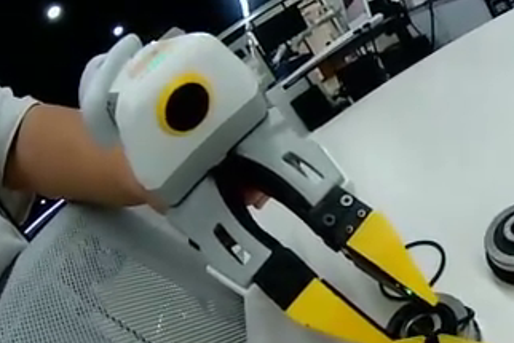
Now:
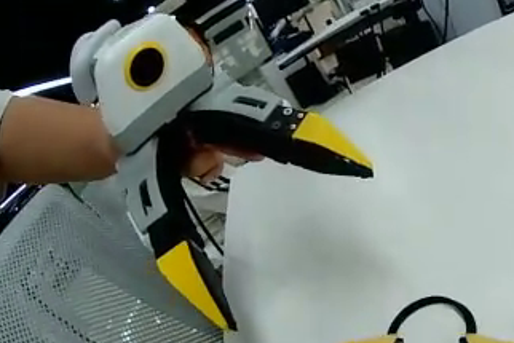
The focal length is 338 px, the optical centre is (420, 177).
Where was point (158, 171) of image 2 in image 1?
moved
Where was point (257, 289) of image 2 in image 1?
hidden
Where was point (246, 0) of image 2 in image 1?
[245, 29]
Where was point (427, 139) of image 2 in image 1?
[413, 132]
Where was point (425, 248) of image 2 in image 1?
[408, 209]
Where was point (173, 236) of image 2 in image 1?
moved
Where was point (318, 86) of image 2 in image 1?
[322, 107]
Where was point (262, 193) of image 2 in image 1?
hidden
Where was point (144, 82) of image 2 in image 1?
moved
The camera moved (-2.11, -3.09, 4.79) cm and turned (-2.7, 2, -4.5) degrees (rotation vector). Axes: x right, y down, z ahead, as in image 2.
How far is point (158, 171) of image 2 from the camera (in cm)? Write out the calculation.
Same point in image 1: it moved, so can't triangulate
Estimated depth: about 15.0 cm
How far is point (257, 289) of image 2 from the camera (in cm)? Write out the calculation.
Same point in image 1: hidden, so can't triangulate
Estimated depth: about 22.6 cm
